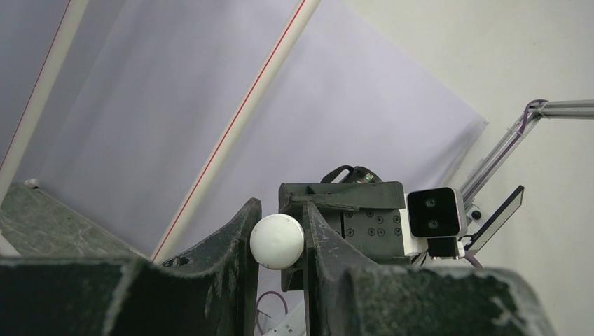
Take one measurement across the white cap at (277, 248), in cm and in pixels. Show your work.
True span ≈ 1.9 cm
Edge pixels: (277, 213), (277, 269)
Apparent span = 269 − 213 = 56 px
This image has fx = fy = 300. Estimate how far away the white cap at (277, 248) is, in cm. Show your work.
Distance = focal length × true span ÷ apparent span = 300 × 1.9 ÷ 56 = 10.2 cm
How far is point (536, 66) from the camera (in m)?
0.88
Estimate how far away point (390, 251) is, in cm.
23.0
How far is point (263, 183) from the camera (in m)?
0.86
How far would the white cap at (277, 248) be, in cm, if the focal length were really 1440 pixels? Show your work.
Distance = focal length × true span ÷ apparent span = 1440 × 1.9 ÷ 56 = 48.9 cm
